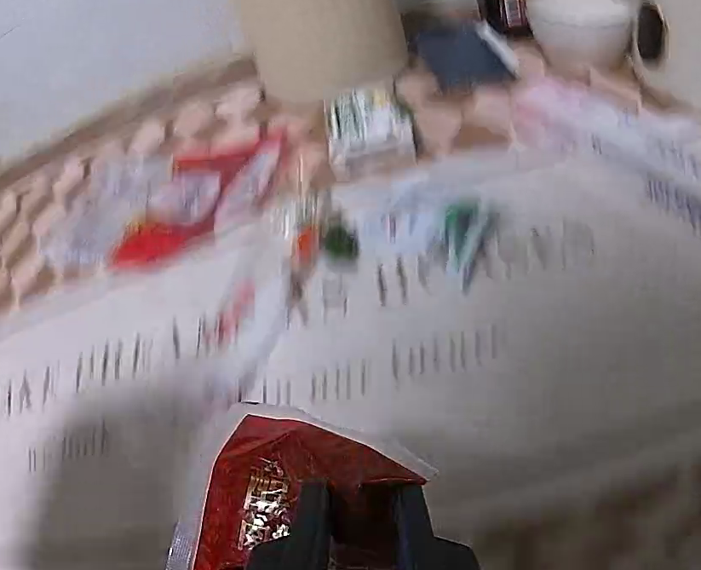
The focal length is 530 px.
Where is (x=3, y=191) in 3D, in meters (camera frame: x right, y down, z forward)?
(-0.505, -0.157, 0.643)

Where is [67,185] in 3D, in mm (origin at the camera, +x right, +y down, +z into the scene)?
(-343, -133, 570)

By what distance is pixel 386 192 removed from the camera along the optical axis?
1.245 feet

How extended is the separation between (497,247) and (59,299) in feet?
1.19

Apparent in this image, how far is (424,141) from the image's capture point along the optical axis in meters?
0.41

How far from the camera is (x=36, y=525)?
0.878 ft

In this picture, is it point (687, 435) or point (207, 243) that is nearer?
point (687, 435)

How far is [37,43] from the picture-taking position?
52.7cm

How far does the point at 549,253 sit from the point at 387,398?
0.13m

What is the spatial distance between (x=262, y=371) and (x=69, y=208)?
376 mm

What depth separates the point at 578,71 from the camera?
439mm

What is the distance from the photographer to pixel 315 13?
0.42 m

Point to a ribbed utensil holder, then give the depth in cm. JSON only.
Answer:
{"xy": [314, 0], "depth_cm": 41.5}

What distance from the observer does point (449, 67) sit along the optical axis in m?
0.48

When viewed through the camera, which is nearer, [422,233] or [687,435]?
[687,435]

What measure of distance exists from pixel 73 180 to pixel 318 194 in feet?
1.20

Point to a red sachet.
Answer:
[279, 494]

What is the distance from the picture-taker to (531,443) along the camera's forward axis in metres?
0.23
